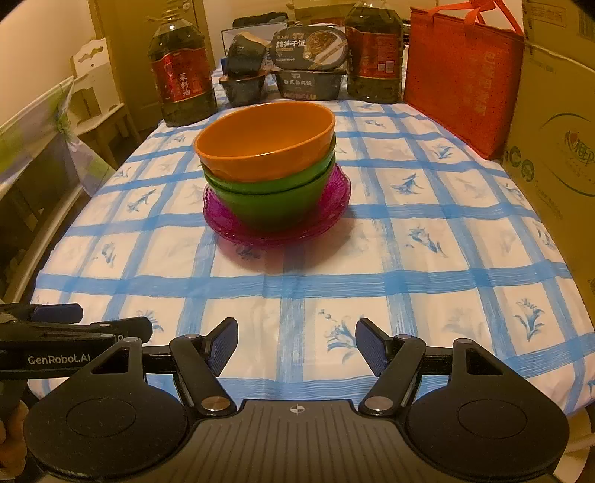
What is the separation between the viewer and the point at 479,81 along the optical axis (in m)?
0.369

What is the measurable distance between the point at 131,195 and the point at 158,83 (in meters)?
0.357

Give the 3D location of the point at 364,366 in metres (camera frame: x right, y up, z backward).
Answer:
(0.061, -0.098, -0.232)

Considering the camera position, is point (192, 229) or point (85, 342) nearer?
point (85, 342)

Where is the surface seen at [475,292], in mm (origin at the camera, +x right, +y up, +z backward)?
(201, -40, -264)

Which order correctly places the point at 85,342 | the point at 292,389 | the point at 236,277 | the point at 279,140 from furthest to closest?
the point at 279,140
the point at 236,277
the point at 292,389
the point at 85,342

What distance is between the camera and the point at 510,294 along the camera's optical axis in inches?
10.04

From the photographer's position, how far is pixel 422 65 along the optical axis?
50.5cm

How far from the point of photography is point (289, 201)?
0.885 ft

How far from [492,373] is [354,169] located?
40.2 cm

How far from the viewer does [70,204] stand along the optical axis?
73.9 centimetres

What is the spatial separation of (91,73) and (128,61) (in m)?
0.618

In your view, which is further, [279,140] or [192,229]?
[192,229]

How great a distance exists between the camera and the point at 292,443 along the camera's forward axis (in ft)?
0.149

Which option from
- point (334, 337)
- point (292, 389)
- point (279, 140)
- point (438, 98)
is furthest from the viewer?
point (438, 98)

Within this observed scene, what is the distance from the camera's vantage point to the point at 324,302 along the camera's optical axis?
279 millimetres

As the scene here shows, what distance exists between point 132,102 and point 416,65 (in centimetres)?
220.2

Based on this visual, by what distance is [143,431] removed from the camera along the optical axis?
0.042m

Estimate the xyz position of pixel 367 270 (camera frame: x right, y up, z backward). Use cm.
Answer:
(7.7, -1.5, -29.9)

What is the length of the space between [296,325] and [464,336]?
17.3 cm

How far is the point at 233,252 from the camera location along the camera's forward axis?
0.331m

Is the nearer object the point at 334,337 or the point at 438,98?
the point at 334,337

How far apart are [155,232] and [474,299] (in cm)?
42.6
